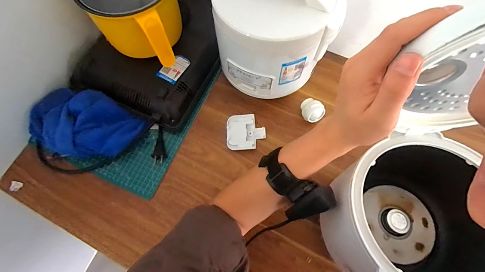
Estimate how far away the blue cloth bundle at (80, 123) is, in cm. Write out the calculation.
Endpoints: (29, 115), (147, 125)
Physical size ≈ 23.0 cm
Size in pixels = sqrt((147 - 29)^2 + (125 - 115)^2) = 118 px
Focal length ≈ 250 px
Depth = focal length * physical size / size in pixels = 250 * 23.0 / 118 = 48.7 cm
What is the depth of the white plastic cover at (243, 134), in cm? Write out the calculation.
Endpoints: (226, 131), (265, 131)
Physical size ≈ 8.2 cm
Size in pixels = 265 - 226 = 39 px
Depth = focal length * physical size / size in pixels = 250 * 8.2 / 39 = 52.6 cm
